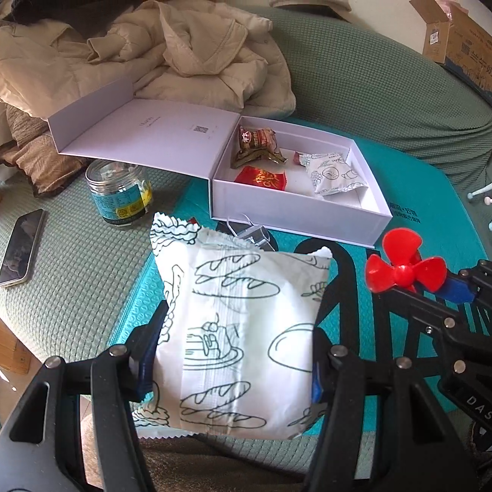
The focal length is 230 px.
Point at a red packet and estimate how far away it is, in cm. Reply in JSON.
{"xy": [260, 177], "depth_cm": 29.7}
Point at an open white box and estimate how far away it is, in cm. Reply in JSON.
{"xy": [296, 223], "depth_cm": 27.2}
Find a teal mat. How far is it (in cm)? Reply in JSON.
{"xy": [425, 211], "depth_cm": 33.7}
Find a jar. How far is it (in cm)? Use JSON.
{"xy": [121, 195], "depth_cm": 24.4}
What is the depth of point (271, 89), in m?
0.46
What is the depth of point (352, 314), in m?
0.22
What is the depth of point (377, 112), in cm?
46.1
